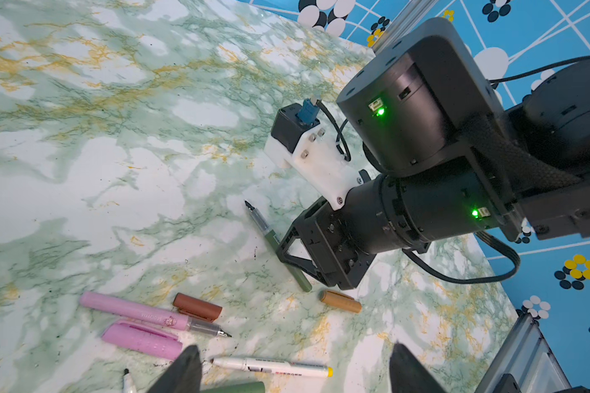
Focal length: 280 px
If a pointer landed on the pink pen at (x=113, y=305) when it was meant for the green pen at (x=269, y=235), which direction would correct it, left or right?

right

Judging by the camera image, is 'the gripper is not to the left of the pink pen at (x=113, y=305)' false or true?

true

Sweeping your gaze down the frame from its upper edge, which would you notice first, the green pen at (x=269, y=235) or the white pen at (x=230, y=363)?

the green pen

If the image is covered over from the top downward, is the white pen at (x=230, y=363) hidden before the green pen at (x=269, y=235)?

no

